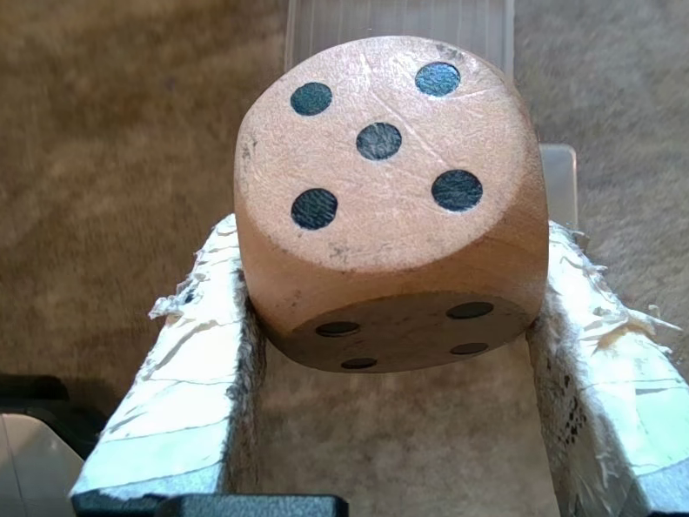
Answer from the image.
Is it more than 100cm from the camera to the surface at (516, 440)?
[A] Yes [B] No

[B]

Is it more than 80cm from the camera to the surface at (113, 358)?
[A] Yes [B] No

[B]

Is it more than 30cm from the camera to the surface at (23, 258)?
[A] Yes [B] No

[A]

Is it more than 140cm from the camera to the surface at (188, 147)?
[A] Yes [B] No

[B]

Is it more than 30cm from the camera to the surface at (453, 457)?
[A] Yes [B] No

[A]

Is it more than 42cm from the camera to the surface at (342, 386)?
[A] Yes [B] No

[A]

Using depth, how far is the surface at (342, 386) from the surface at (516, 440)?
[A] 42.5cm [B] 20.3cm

[B]

